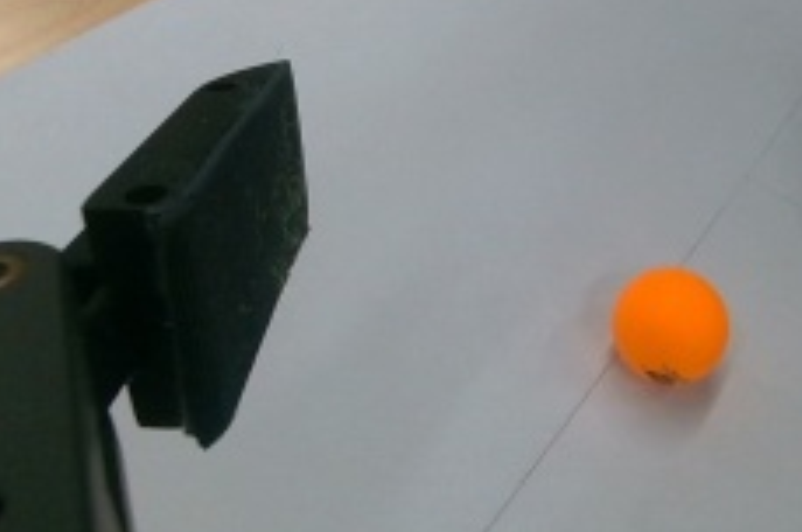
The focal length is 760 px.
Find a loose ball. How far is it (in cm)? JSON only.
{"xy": [670, 323], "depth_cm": 24.9}
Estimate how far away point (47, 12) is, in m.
0.42
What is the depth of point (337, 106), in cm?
35.3
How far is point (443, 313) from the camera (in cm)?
28.3
